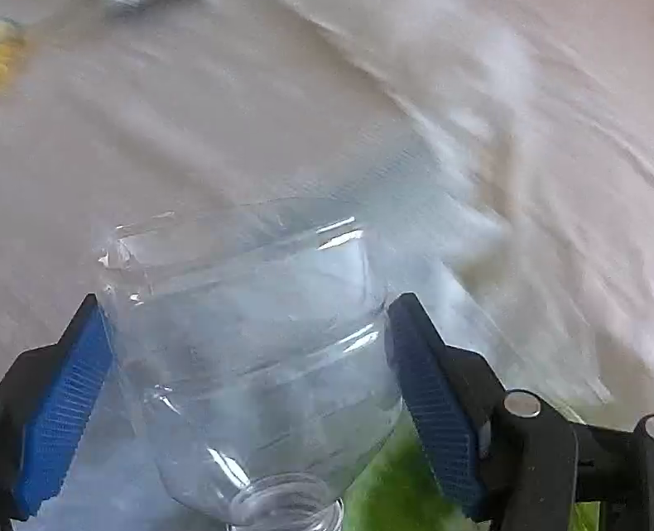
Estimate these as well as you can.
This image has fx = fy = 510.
> How far apart, point to point, are the spot at (628, 379) and the spot at (516, 170) in cm? Round it.
28
> which is nearer, the spot at (628, 379) or the spot at (516, 170)
spot at (628, 379)
> Quick one: the spot at (115, 467) or the spot at (608, 104), which is farther out from the camera?
spot at (608, 104)
> Which is the more distant of the spot at (411, 204) and the spot at (502, 251)?
spot at (502, 251)
> How far does the camera sit from the spot at (156, 17) in cm? Round it.
33
